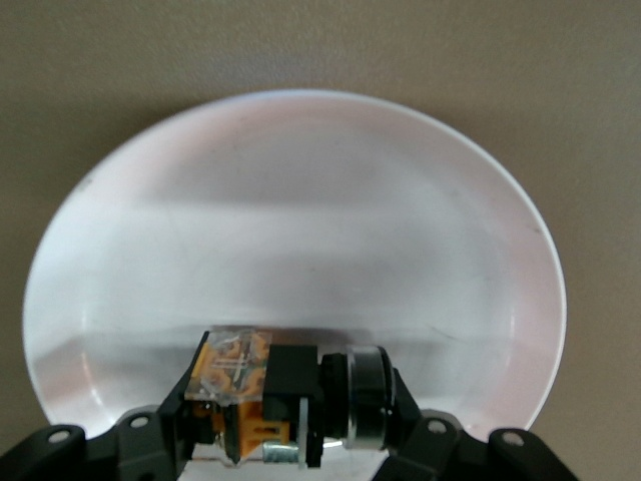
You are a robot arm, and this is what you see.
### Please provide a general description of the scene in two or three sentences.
A large, round white plate lies on a plain brownish surface. In the lower part of the view, two black gripper fingers are on either side of a device with orange parts, a clear cover, a black body and a silver ring.

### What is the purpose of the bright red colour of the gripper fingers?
The gripper fingers are black, not red.

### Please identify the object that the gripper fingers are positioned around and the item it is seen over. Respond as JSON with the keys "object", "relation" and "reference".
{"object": "orange and black switch-like device", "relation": "over", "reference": "white plate"}

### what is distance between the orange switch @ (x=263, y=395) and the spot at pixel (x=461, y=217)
Approx. 0.086 meters

